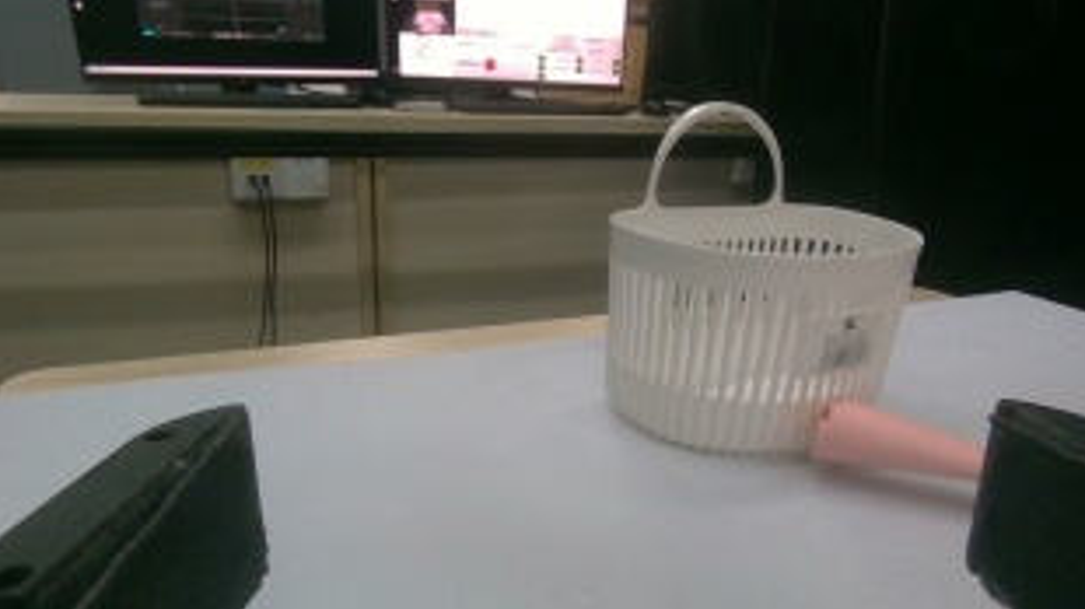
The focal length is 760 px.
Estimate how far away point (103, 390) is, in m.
0.401
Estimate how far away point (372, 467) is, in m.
0.341
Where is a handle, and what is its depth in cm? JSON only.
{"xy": [715, 110], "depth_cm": 39.7}
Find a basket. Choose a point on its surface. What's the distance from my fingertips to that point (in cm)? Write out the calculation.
Where the fingertips would meet: pixel (605, 435), depth ≈ 11.4 cm
Basket: pixel (757, 292), depth ≈ 32.8 cm
Ahead = object depth - fingertip depth = 32.8 - 11.4 = 21.4 cm
Right of the fingertips ≈ 8.4 cm
Down from the fingertips ≈ -4.8 cm
Total distance = √(ahead² + right² + down²) = √(21.4² + 8.4² + (-4.8)²) = 23.5 cm
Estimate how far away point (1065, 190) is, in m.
1.128
